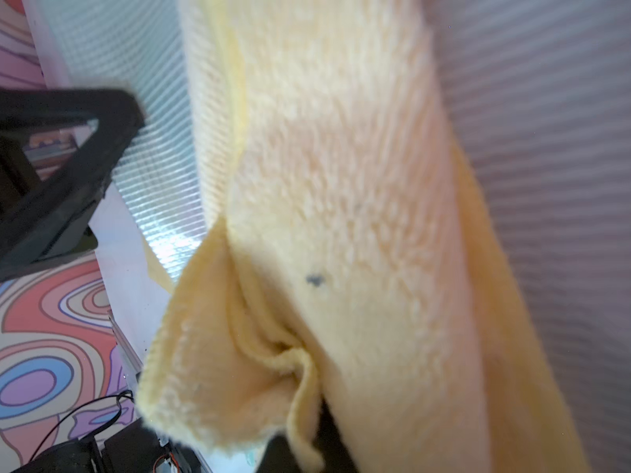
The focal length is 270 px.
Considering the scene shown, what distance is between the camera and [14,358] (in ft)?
1.521

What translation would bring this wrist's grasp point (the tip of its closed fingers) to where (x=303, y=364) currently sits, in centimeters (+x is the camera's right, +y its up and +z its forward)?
(-0.5, 1.6, -1.8)

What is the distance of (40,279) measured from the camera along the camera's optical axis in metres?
0.465

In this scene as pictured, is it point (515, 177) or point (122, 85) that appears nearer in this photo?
point (515, 177)

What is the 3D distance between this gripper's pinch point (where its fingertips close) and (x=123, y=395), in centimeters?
66.7

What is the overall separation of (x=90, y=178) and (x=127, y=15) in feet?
0.191

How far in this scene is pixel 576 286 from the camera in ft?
0.153

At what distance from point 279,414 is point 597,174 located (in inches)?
3.33

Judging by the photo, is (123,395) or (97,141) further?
(123,395)

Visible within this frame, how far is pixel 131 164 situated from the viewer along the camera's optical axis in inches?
4.61

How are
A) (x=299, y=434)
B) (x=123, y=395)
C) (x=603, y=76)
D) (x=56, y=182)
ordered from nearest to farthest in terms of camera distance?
(x=603, y=76) → (x=299, y=434) → (x=56, y=182) → (x=123, y=395)

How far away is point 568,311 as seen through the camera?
49 mm

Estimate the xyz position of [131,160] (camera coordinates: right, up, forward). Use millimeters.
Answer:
(-80, 31, 116)

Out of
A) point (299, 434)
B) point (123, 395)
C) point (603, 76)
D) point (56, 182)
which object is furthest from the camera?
point (123, 395)

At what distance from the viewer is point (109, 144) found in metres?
0.106

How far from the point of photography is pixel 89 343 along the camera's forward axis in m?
0.536

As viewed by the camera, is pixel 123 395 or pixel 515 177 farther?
pixel 123 395

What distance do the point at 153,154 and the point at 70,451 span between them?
419 mm

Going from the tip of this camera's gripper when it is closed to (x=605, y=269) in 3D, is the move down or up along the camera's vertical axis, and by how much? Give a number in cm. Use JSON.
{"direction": "up", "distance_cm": 4.5}

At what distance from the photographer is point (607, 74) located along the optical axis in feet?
0.124

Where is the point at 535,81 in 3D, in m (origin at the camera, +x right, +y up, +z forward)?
(0.036, 0.023, 0.043)

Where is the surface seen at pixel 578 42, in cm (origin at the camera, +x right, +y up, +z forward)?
(3.9, 2.7, 3.9)

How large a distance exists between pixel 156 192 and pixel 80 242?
5.3cm

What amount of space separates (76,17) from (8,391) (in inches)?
26.07

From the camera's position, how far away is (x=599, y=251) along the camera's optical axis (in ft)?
0.140

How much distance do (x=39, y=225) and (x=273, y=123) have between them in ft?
0.360

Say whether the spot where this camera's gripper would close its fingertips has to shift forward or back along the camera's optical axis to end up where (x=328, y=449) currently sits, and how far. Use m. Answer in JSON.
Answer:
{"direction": "back", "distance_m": 0.038}
